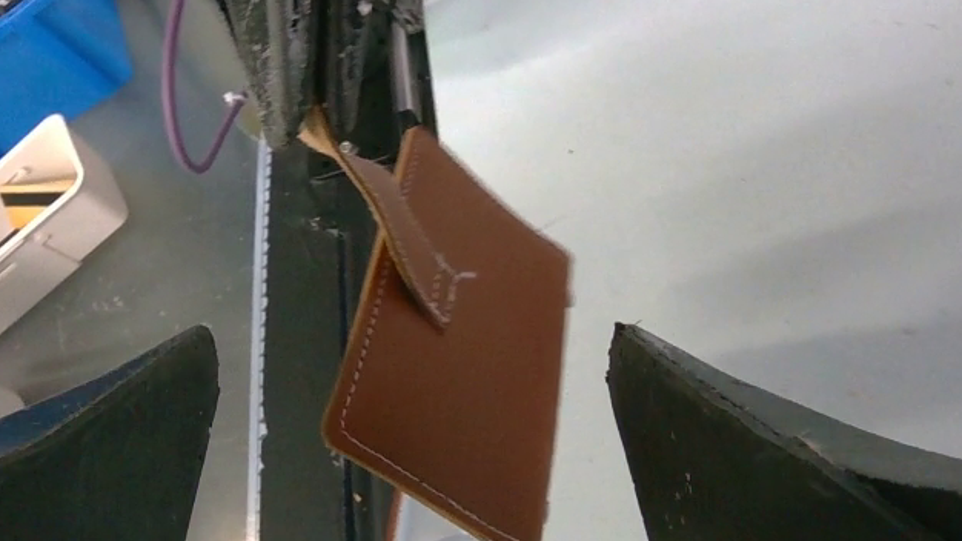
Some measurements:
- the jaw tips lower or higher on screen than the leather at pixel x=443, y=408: higher
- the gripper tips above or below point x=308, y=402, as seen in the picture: above
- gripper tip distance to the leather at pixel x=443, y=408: 1 inch
